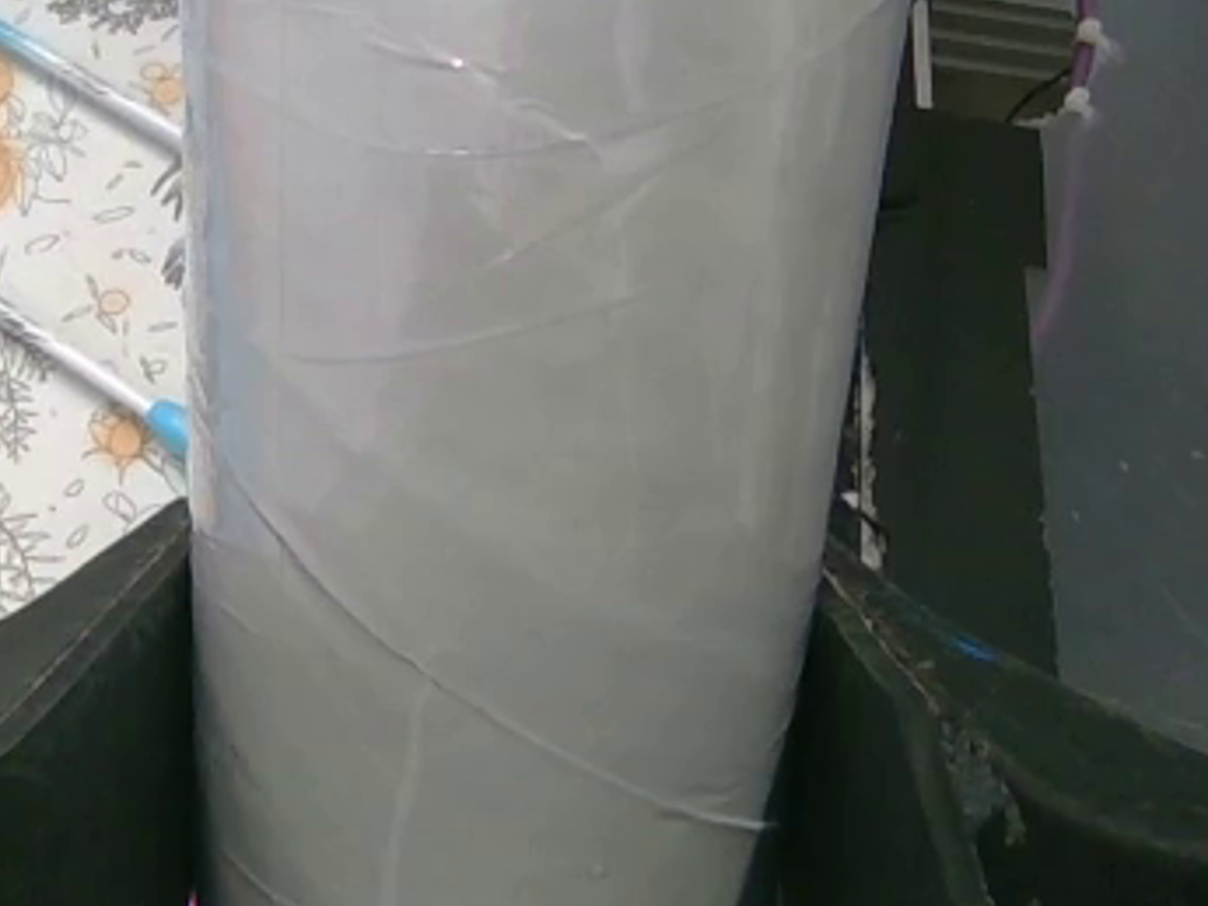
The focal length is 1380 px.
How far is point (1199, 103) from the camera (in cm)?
51.0
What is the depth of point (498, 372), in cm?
9.1
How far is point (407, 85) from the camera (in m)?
0.088
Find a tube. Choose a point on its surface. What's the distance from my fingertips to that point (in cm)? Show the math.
Where the fingertips would meet: pixel (488, 532), depth ≈ 14.9 cm
Tube: pixel (530, 215), depth ≈ 8.8 cm
Ahead = object depth - fingertip depth = 8.8 - 14.9 = -6.1 cm
Right of the fingertips ≈ 0.3 cm
Down from the fingertips ≈ -2.8 cm
Distance = √(ahead² + right² + down²) = √((-6.1)² + 0.3² + (-2.8)²) = 6.7 cm
